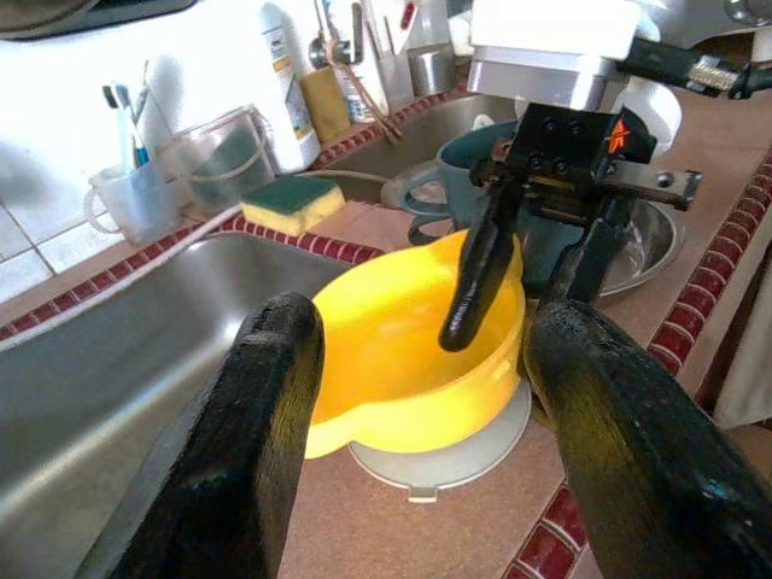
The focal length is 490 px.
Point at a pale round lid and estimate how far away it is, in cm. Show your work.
Location: (422, 463)
Endpoints: (376, 476), (528, 420)
Apparent size = √((528 − 376)² + (476 − 420)²) = 162 px
Actual size ≈ 7.8 cm
Depth = focal length × actual size / apparent size = 490 × 7.8 / 162 = 23.6 cm
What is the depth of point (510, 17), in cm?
14.0
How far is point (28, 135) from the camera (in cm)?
48.7
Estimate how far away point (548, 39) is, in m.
0.137
